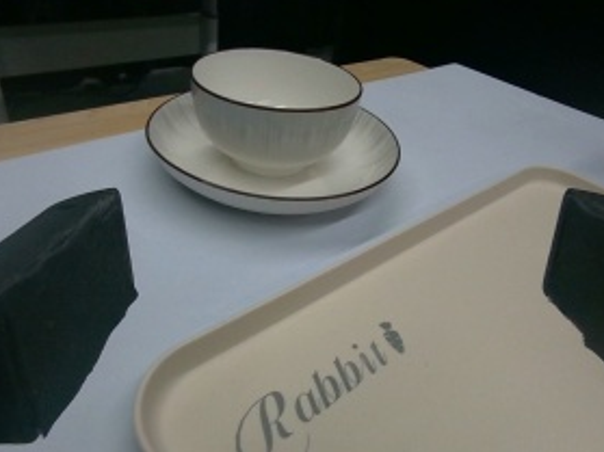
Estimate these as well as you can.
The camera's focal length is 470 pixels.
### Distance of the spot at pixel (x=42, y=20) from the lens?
In this image, the depth of the spot at pixel (x=42, y=20) is roughly 145.6 cm.

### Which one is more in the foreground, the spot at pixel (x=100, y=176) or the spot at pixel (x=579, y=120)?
Between the spot at pixel (x=579, y=120) and the spot at pixel (x=100, y=176), the nearer to the camera turns out to be the spot at pixel (x=100, y=176).

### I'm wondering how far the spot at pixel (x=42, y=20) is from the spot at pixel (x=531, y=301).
In the real scene, the spot at pixel (x=531, y=301) and the spot at pixel (x=42, y=20) are separated by 165.5 cm, point to point.

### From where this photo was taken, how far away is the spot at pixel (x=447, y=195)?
The distance from the camera to the spot at pixel (x=447, y=195) is 36.2 cm.

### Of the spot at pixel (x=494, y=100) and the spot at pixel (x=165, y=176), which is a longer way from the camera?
Between the spot at pixel (x=494, y=100) and the spot at pixel (x=165, y=176), the greater distance from the camera belongs to the spot at pixel (x=494, y=100).

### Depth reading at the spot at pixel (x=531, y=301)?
Relative to the camera, the spot at pixel (x=531, y=301) sits at a depth of 27.1 cm.

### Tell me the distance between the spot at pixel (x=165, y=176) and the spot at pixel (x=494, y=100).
The vector from the spot at pixel (x=165, y=176) to the spot at pixel (x=494, y=100) has a length of 40.4 cm.

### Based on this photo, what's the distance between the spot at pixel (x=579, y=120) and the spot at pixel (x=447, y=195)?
The spot at pixel (x=579, y=120) and the spot at pixel (x=447, y=195) are 28.7 cm apart.

